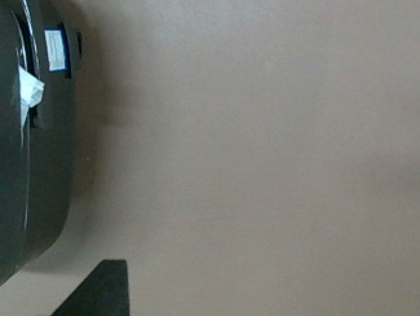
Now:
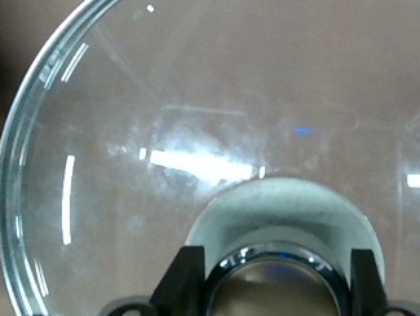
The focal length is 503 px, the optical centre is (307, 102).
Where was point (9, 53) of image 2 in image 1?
[115, 76]
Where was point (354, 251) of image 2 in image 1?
on the gripper
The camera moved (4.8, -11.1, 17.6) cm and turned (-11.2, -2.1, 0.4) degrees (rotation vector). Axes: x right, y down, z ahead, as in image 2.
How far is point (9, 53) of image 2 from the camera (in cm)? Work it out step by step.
Match in image 1: (115, 76)
Lens distortion: small
With the camera's turn undone = (115, 76) rotated by (11.2, 2.1, -0.4) degrees = (130, -23)
Parallax in x = 130 - 9 = 121 px
Pixels from centre = 130 - 307 = -177 px
Depth = (focal length × move right - pixels from centre × move ahead) / parallax = (503 × 4.8 - (-177) × 17.6) / 121 = (2414.4 - (-3115.2)) / 121 = 5529.6 / 121 = 45.7 cm
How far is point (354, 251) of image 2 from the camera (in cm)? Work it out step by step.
Match in image 1: it moves with the camera, so can't triangulate
Depth by eye ≈ 15.5 cm
